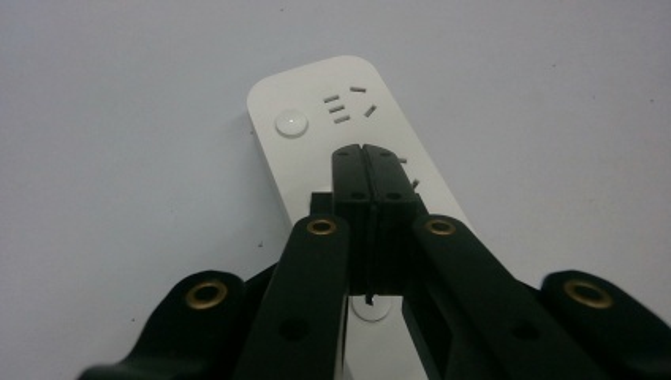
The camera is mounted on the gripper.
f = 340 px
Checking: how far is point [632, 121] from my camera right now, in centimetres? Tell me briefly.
Approximately 20 cm.

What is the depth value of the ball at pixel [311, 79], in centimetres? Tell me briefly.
There isn't a ball in this view.

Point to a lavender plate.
I can't spot any lavender plate.

